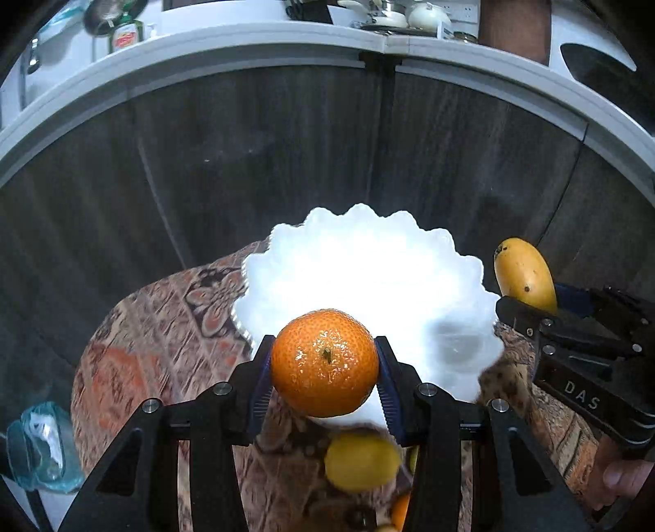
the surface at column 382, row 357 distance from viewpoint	9.9 cm
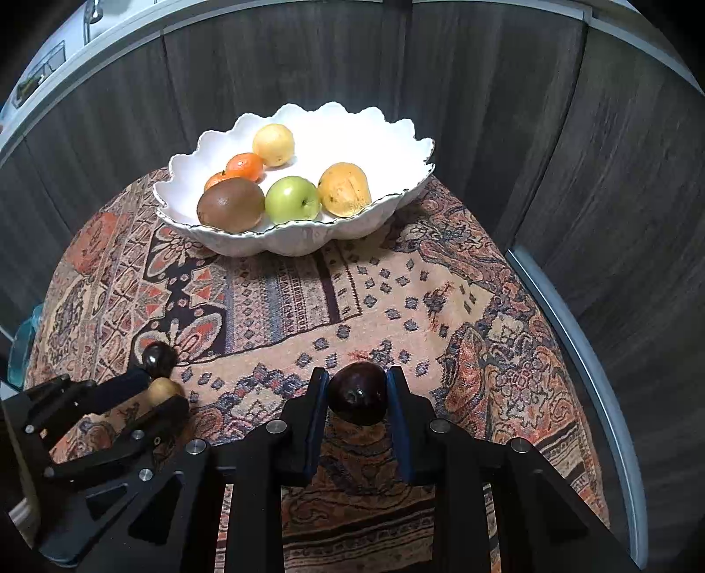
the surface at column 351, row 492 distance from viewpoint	13.0 cm
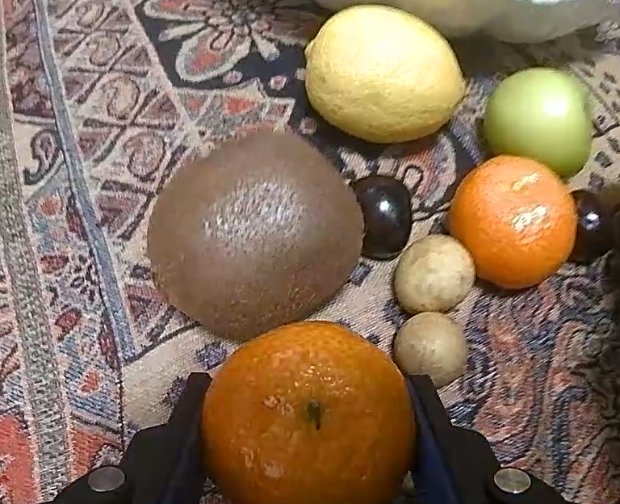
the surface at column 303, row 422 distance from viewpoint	8.8 cm
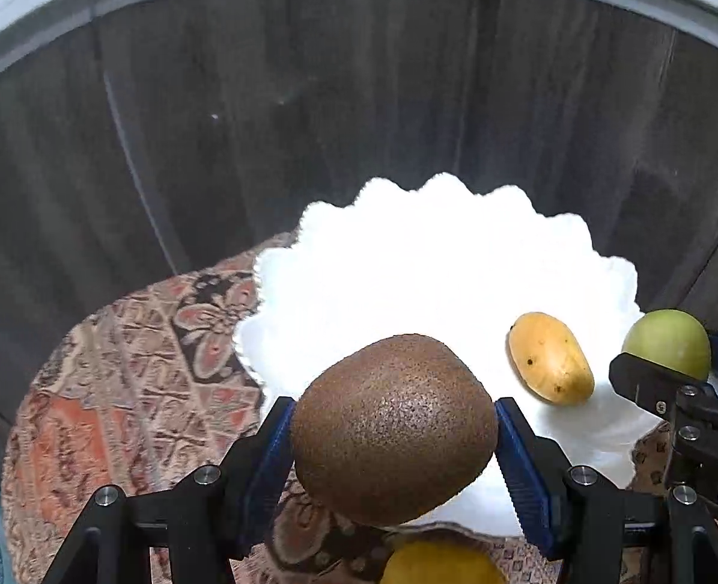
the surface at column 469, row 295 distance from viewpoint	29.7 cm
